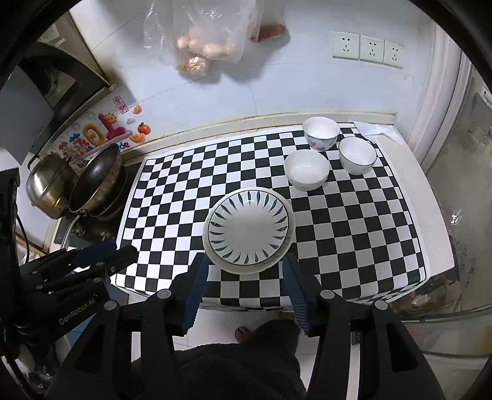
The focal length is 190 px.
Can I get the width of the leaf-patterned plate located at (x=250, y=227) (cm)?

roughly 19.1 cm

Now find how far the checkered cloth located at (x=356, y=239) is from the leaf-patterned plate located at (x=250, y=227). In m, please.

Around 0.240 m.

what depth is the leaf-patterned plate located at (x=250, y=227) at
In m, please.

About 0.413 m.

